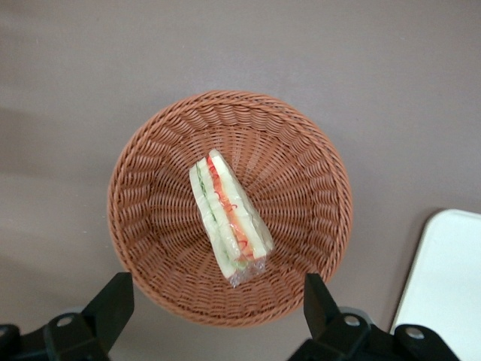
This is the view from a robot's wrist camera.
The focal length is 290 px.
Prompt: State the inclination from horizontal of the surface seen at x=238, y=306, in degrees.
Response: 55

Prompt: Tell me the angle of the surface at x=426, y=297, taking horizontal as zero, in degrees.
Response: 0

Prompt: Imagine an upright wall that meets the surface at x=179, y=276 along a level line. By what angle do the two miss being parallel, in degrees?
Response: 34

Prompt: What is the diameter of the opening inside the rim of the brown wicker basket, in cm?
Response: 27.3

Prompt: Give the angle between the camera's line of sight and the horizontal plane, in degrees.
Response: 81

